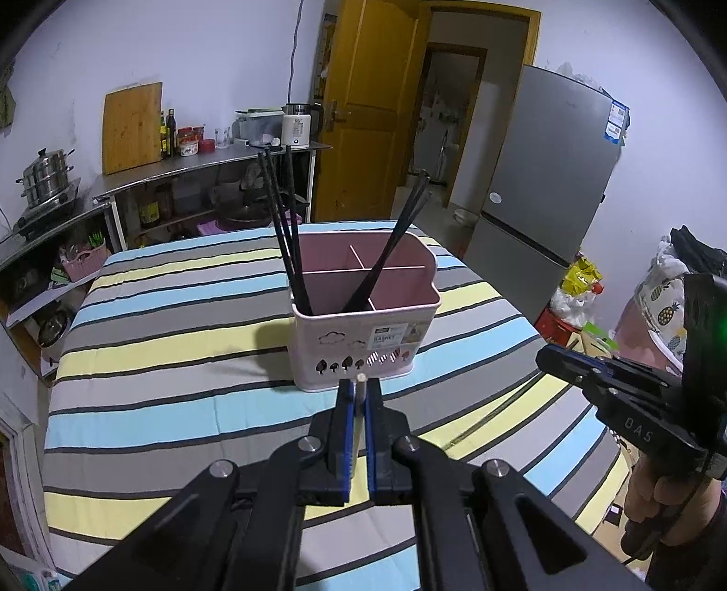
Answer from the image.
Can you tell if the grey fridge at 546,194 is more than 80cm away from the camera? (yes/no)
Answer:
Yes
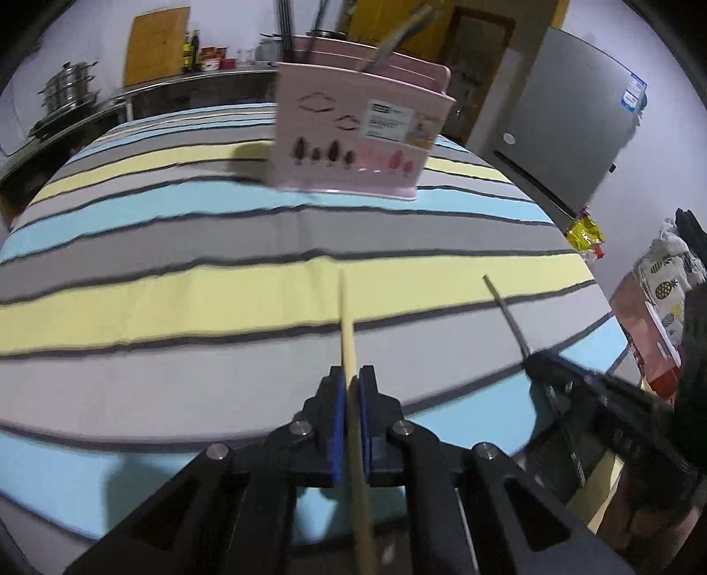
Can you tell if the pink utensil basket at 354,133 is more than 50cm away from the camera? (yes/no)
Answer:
No
